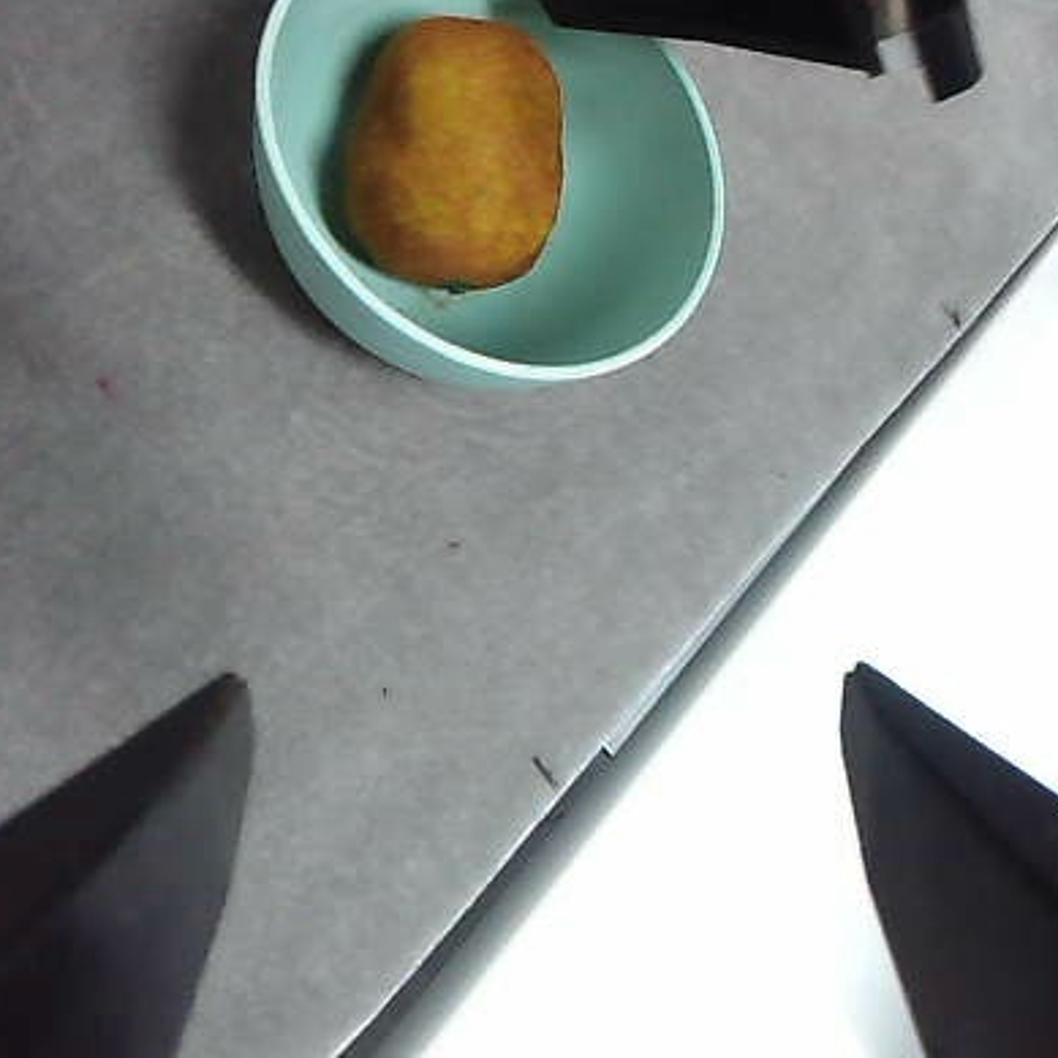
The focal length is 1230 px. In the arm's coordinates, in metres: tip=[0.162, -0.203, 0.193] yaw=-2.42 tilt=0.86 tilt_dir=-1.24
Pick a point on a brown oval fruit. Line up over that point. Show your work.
Brown oval fruit: at (452, 148)
Where the gripper would land: (227, 843)
Error right in the picture ≈ 0.028 m
Error up in the picture ≈ 0.155 m
Picture right, in the arm's axes = (cos(yaw), sin(yaw)) = (cos(-2.42), sin(-2.42)) = (-0.751, -0.661)
Picture up, in the arm's axes = (-sin(yaw), cos(yaw)) = (0.661, -0.751)
Move = error right × picture right + error up × picture up = 0.028 × (-0.751, -0.661) + 0.155 × (0.661, -0.751) = (0.081, -0.135) m
Goal = tip + move = (0.162, -0.203) + (0.081, -0.135) = (0.243, -0.338) m
Distance to move = √(0.081² + (-0.135)²) = 0.157 m
Lined up before the move (within 0.02 m)? 0.157 ≥ 0.02, so no
